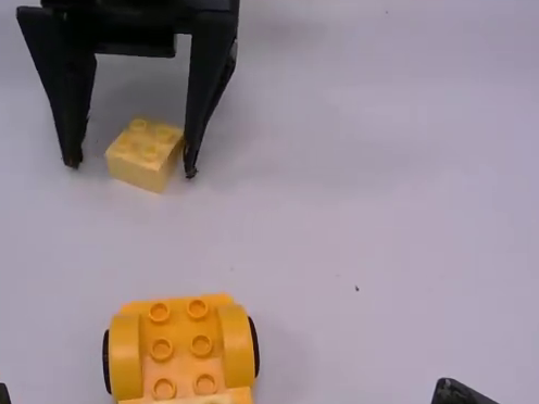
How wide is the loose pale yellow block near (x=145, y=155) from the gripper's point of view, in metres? About 0.036 m
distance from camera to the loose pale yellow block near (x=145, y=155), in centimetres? About 23.1 cm
